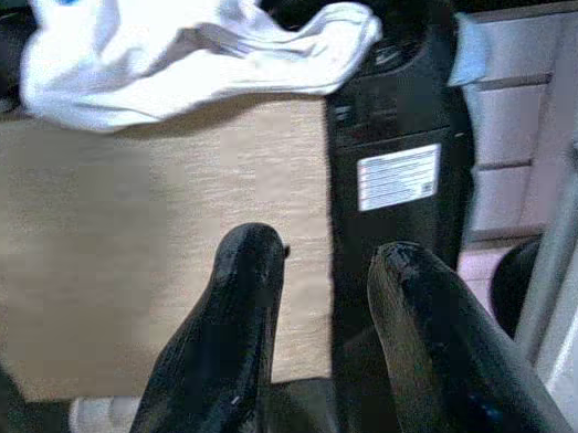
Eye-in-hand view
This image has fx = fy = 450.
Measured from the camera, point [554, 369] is 0.39 m away.
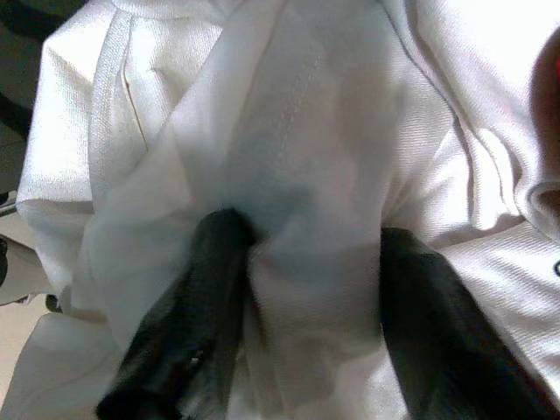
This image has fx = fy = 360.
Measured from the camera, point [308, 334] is 0.08 m away.
